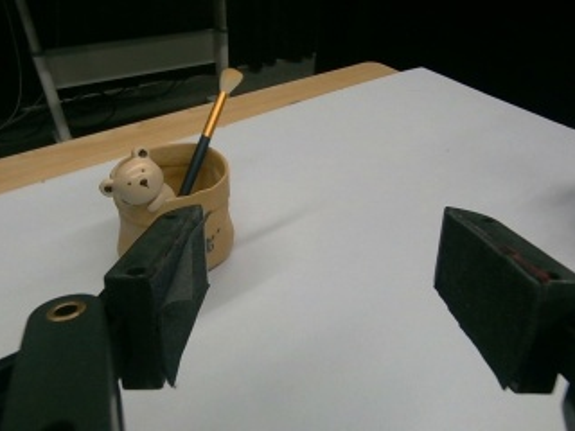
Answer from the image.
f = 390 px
(1) Which of the point at x=340, y=307 or the point at x=256, y=243 is the shorter distance from the camera? Reply in plain English.
Solution: Of the point at x=340, y=307 and the point at x=256, y=243, the one in front from the camera's view is the point at x=340, y=307.
(2) What's the range from the camera to the cup @ x=218, y=214? [m] Reply in plain English.
Solution: The distance from the camera to the cup @ x=218, y=214 comes out to 0.27 m.
(3) Of the two, the point at x=252, y=370 and the paintbrush @ x=214, y=115, which one is farther back? Reply in plain English.
Solution: In terms of distance to the camera, between the point at x=252, y=370 and the paintbrush @ x=214, y=115 the larger belongs to the paintbrush @ x=214, y=115.
(4) Is the point at x=283, y=241 located more distant from the camera compared to the point at x=20, y=119? Return a boolean.
Solution: false
(5) How far does the camera sit from the point at x=133, y=108? [m] Reply in plain English.
Solution: The image puts the point at x=133, y=108 at a depth of 1.95 m.
